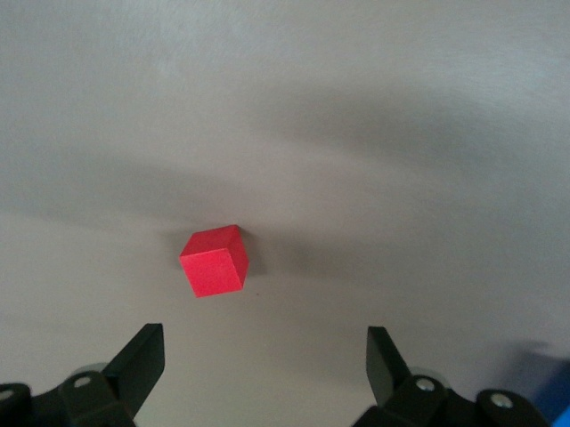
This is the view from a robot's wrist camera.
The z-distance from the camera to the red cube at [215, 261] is 0.220 meters.
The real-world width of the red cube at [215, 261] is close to 0.044 meters.
